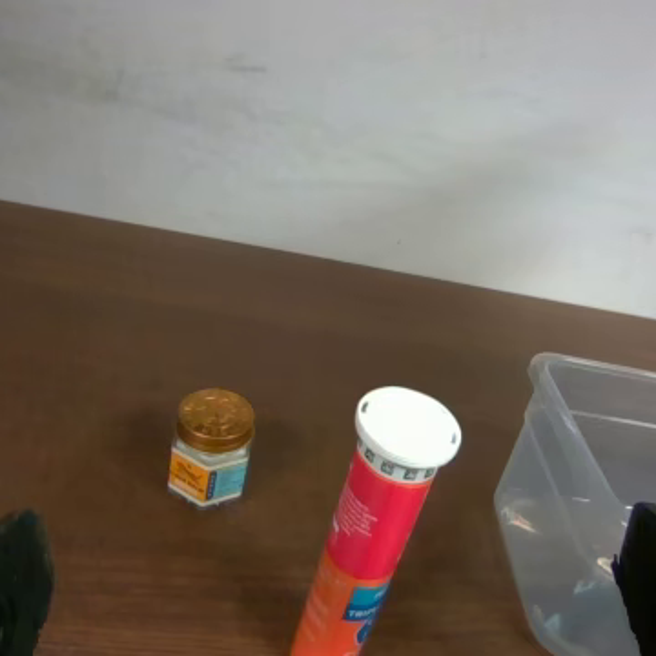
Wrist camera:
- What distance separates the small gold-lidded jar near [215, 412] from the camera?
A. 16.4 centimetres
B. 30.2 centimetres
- B
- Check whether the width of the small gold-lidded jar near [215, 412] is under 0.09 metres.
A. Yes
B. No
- A
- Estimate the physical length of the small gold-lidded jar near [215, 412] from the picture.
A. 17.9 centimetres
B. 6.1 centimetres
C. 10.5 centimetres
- B
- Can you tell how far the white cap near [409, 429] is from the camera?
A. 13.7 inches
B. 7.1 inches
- B
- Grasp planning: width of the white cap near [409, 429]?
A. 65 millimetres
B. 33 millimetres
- B
